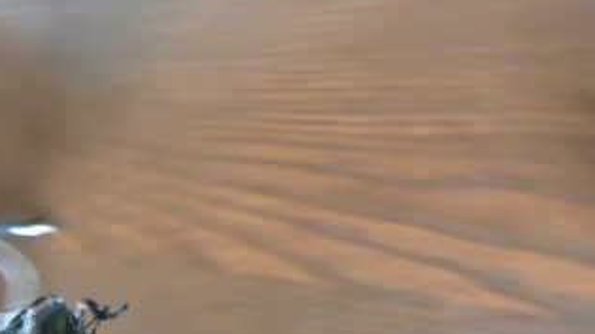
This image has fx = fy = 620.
How far off is pixel column 208, row 170 from whoever took this picture? (in inches)
Answer: Approx. 14.7 inches.
distance camera pixel column 108, row 234
(in inches)
Answer: Approx. 15.8 inches.
What's the camera's distance to pixel column 80, row 10? (in inches)
Answer: Approx. 21.3 inches.
In three-dimensional space, how far apart are pixel column 80, row 10 and pixel column 235, row 304? (in inches)
Answer: Approx. 13.1 inches.
In this picture, how far from the camera is pixel column 235, row 304? (in inches)
Answer: Approx. 12.7 inches.
Guess how far pixel column 497, row 25 is from the lens. (in inches)
Answer: Approx. 11.6 inches.
Less than 60 inches from the camera: is that where pixel column 0, row 2 is?
Answer: Yes.
Given 8.7 inches, is pixel column 357, row 129 nearer the camera than that?
Answer: No.
